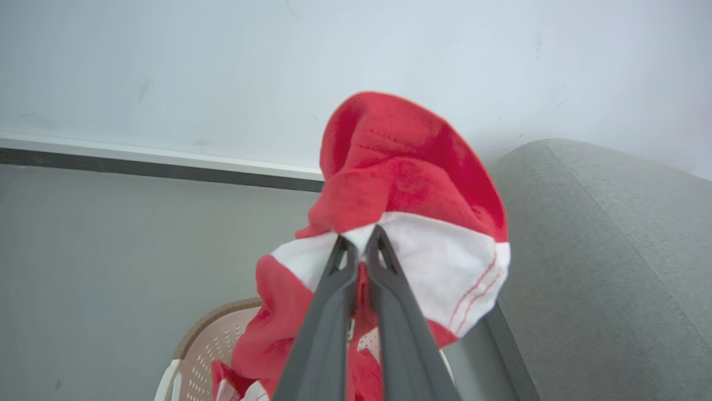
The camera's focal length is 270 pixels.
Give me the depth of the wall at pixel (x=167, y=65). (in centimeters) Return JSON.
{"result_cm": 40.4}

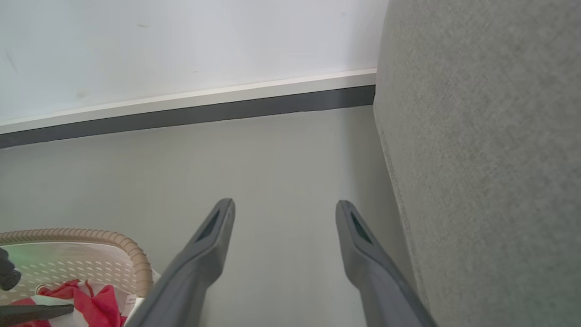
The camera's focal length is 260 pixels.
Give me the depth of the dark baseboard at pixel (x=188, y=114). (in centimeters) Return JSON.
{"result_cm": 51.5}

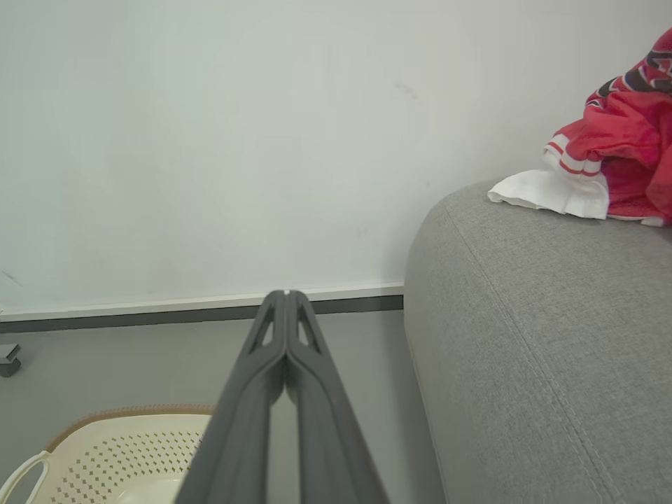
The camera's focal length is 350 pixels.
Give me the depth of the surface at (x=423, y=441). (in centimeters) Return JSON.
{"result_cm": 50.9}

